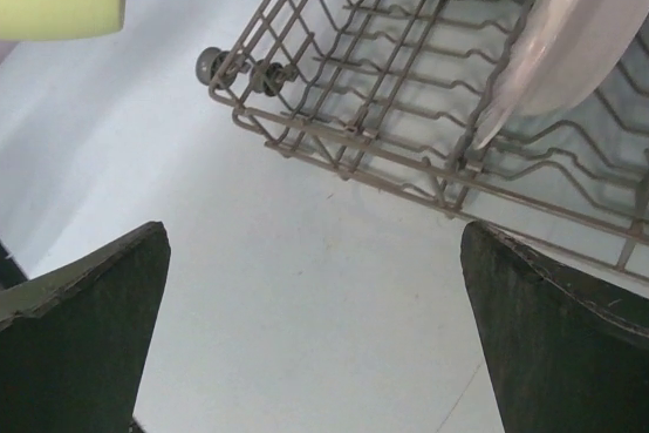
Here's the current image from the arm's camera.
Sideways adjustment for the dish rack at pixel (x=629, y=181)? 198 mm right
